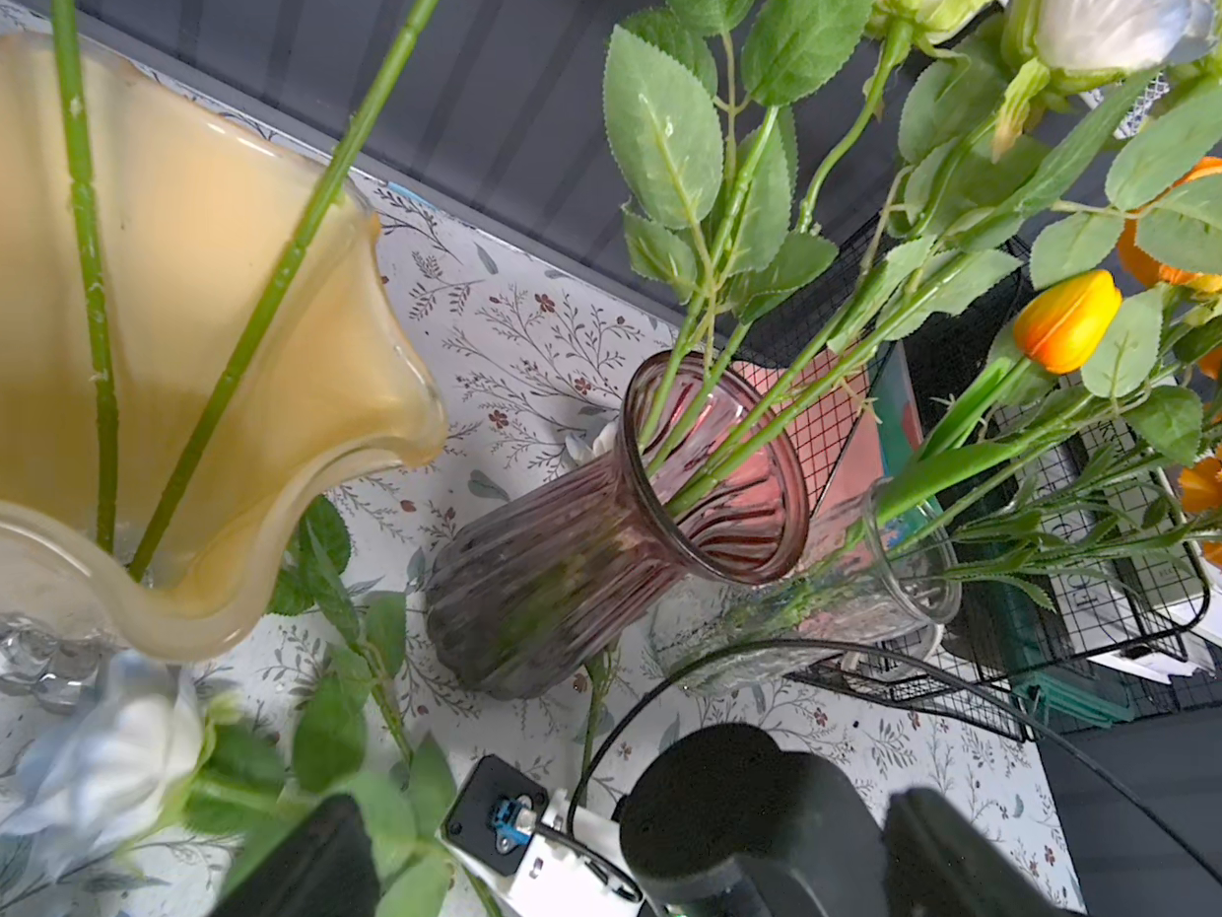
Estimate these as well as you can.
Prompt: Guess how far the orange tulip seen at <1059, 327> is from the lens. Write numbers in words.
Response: Thirty centimetres

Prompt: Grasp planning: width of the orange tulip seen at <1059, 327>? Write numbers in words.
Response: Three centimetres

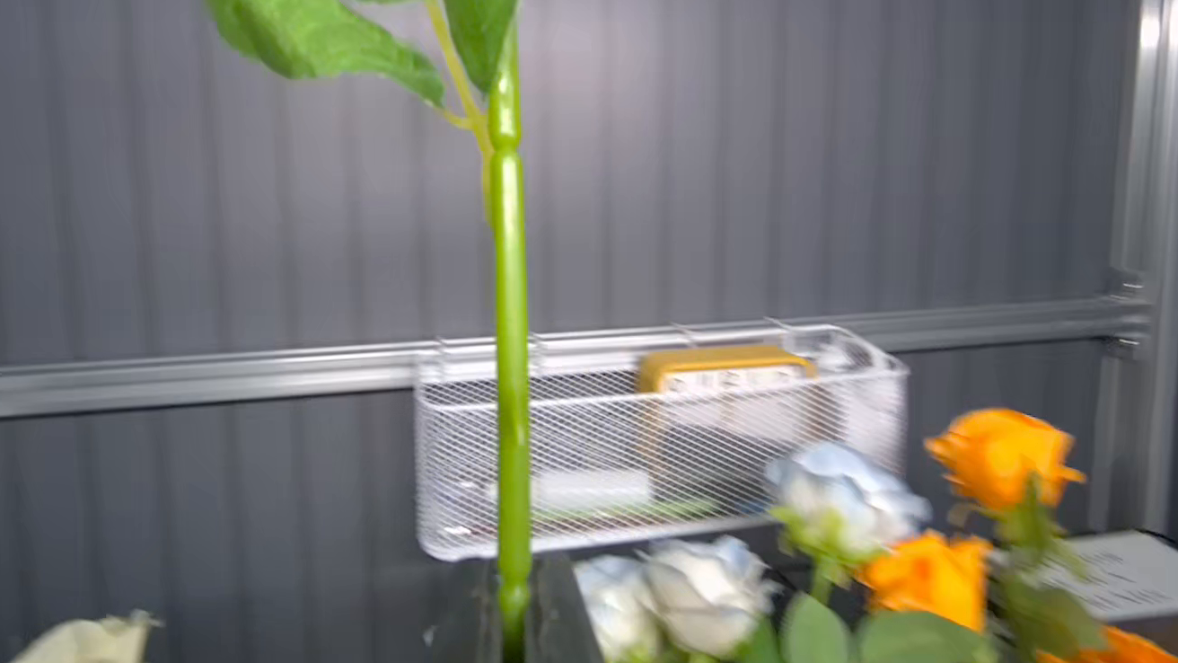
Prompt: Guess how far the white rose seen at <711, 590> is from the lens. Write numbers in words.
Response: Thirty-two centimetres

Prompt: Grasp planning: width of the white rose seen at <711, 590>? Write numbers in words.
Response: Six centimetres

